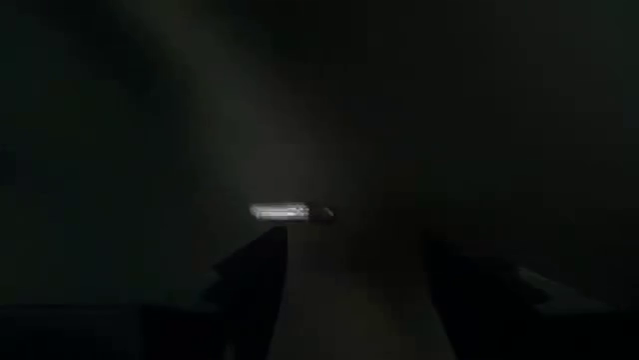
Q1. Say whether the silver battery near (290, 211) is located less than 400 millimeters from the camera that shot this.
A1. yep

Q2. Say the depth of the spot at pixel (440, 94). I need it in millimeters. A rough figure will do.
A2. 175 millimeters

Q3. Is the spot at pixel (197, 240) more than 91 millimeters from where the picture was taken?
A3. yep

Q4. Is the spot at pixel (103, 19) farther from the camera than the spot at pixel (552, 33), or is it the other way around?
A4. the spot at pixel (103, 19)

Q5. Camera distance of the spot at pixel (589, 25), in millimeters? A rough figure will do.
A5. 166 millimeters

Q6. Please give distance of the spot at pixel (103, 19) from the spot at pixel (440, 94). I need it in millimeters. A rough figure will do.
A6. 231 millimeters

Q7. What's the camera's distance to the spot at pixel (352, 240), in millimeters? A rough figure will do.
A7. 178 millimeters

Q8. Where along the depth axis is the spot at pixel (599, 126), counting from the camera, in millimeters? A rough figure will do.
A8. 162 millimeters

